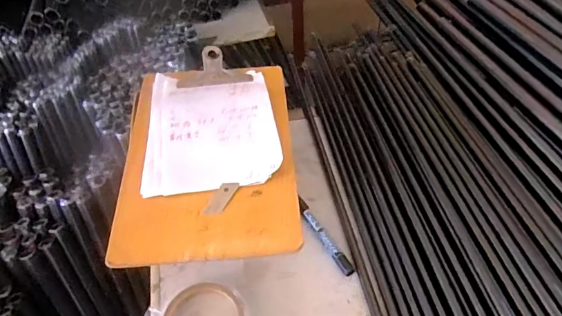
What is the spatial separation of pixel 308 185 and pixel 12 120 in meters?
0.494

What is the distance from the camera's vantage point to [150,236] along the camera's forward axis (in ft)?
1.381

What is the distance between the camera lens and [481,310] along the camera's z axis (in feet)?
1.476

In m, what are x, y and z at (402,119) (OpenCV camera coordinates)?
(0.183, -0.058, 0.637)

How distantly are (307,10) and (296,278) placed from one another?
0.709m

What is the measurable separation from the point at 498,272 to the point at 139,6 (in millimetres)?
756

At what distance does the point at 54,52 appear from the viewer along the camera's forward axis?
2.475 feet

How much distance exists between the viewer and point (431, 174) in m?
0.570

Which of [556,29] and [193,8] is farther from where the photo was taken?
[193,8]

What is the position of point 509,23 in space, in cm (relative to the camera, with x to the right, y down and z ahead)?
(38.7, -22.7, 71.6)

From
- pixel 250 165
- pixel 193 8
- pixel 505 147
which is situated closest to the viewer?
pixel 250 165

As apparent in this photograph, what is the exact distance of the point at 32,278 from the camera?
0.628 metres

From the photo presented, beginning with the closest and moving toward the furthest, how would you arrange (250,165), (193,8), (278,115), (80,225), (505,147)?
1. (250,165)
2. (278,115)
3. (505,147)
4. (80,225)
5. (193,8)

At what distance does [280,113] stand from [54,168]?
0.430 meters

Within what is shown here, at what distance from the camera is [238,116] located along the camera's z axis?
1.708ft

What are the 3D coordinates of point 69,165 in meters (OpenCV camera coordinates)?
(-0.355, 0.013, 0.711)

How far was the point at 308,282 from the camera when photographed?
501 millimetres

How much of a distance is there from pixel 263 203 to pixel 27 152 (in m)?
0.475

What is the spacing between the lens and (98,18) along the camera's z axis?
818 mm

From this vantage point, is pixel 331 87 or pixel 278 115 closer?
pixel 278 115

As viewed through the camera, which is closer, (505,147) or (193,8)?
(505,147)

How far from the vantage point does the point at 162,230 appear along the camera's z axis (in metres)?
0.425

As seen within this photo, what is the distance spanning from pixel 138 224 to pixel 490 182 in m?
0.438
